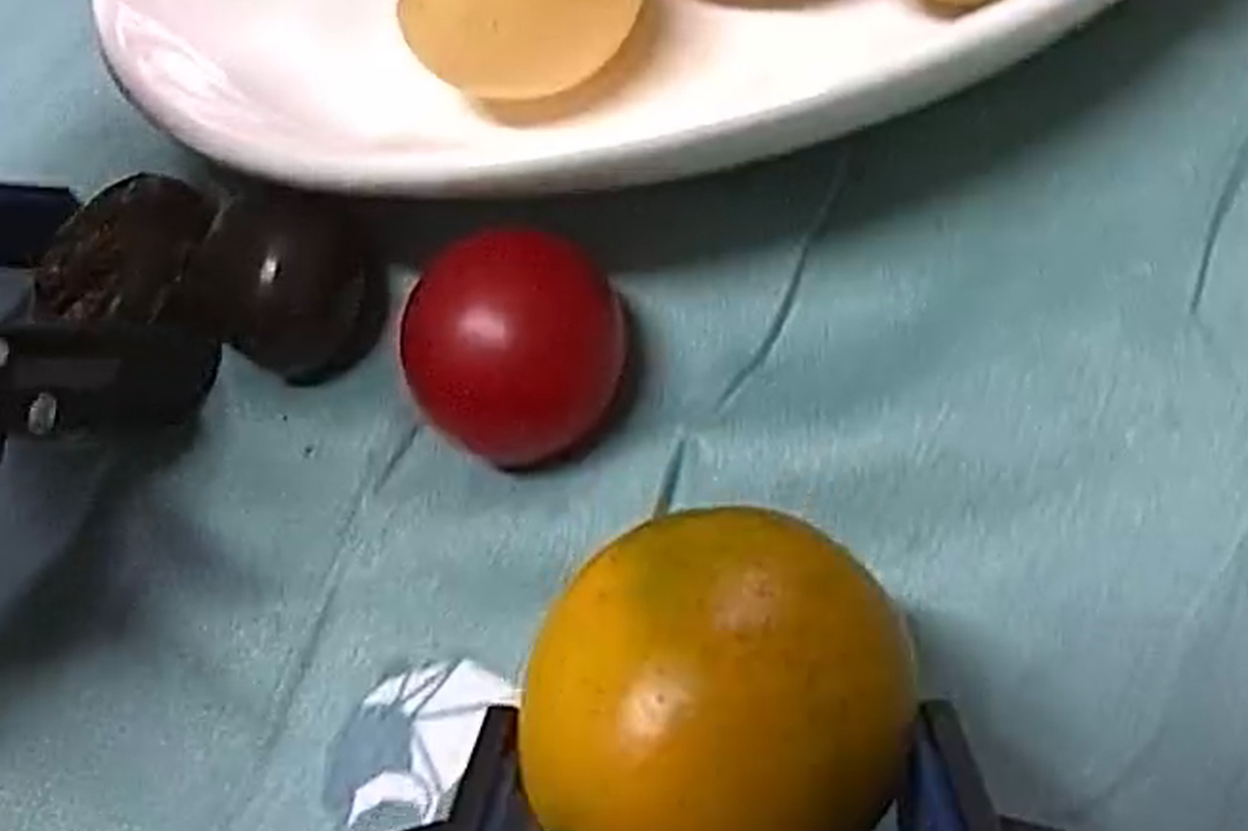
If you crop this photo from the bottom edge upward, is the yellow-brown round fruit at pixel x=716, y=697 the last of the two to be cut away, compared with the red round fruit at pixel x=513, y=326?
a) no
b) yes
a
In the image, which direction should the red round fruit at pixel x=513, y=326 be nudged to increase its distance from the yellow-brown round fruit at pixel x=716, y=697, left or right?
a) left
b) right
a
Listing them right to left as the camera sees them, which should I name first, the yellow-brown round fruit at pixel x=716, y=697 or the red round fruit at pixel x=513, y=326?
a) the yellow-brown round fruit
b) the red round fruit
a
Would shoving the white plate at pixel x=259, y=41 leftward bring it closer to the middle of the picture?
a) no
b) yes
a
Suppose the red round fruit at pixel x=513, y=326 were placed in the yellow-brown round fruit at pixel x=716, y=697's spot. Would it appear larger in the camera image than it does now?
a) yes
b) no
a
